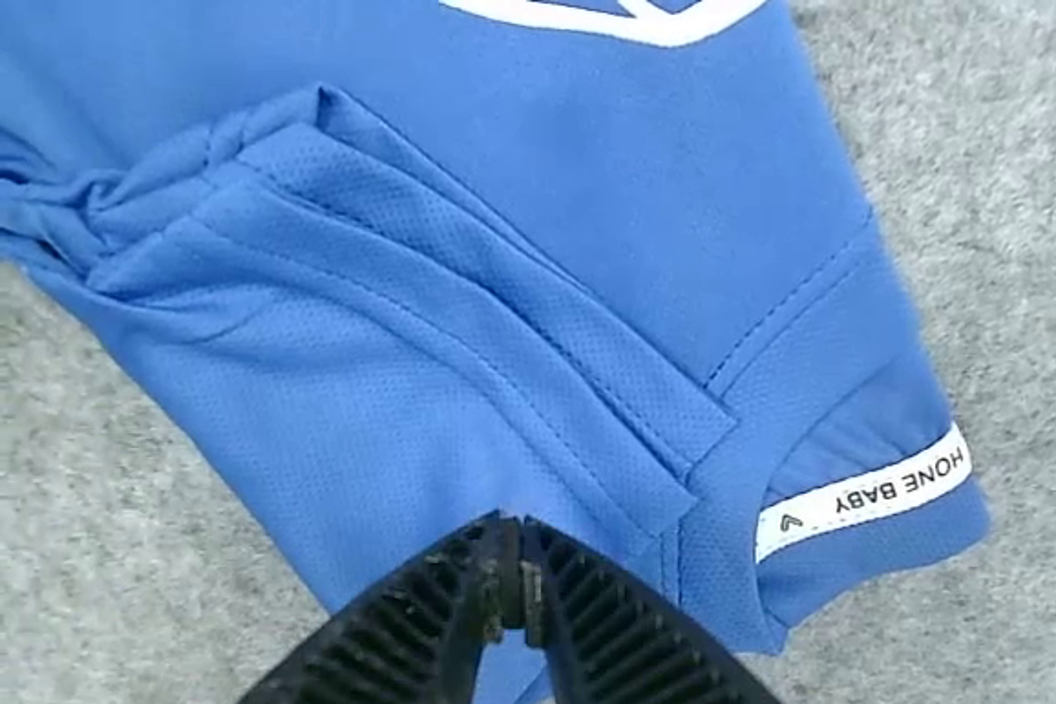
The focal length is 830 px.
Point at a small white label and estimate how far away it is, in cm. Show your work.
Position in the image: (859, 494)
Edge pixels: (756, 545), (968, 451)
Apparent span = sqrt((968 - 756)**2 + (545 - 451)**2) = 232 px
Physical span ~ 4.8 cm
Distance = focal length * physical span / apparent span = 830 * 4.8 / 232 = 17.2 cm
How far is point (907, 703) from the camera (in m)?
0.214
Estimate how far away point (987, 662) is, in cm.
21.0
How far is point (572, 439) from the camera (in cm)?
16.9
